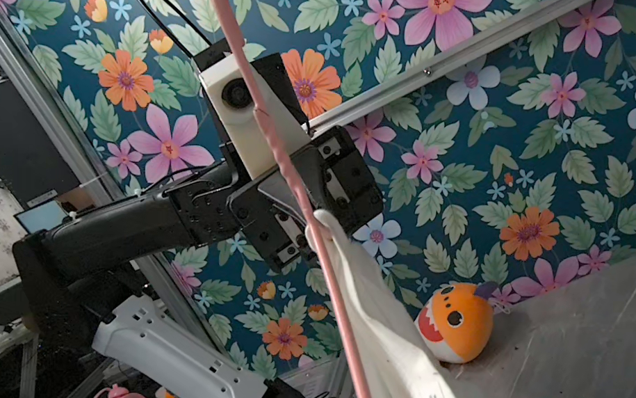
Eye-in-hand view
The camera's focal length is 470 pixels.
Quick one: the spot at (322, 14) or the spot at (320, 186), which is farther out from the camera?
the spot at (322, 14)
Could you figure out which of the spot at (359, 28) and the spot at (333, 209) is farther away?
the spot at (359, 28)
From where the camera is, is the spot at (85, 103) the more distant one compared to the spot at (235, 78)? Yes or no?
yes
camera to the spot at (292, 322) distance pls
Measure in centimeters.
95.0 cm
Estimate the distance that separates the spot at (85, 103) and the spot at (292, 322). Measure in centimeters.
51.2 cm
